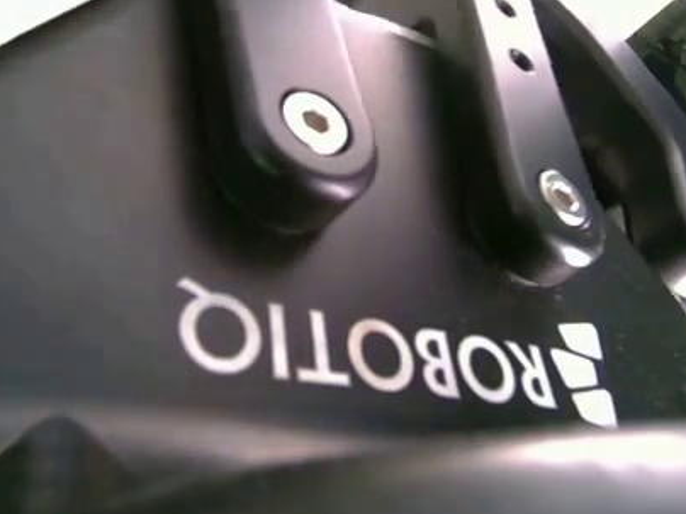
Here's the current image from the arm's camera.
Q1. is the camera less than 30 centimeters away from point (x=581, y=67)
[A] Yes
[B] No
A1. [A] Yes

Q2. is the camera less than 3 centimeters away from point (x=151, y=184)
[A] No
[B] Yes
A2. [A] No

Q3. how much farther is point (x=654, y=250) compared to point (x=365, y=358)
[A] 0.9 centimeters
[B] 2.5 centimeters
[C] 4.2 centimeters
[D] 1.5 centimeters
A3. [C] 4.2 centimeters

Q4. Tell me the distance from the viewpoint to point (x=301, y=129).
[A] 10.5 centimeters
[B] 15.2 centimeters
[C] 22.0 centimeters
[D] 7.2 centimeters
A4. [D] 7.2 centimeters

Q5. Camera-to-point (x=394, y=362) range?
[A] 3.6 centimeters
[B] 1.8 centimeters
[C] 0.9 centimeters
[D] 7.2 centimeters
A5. [D] 7.2 centimeters

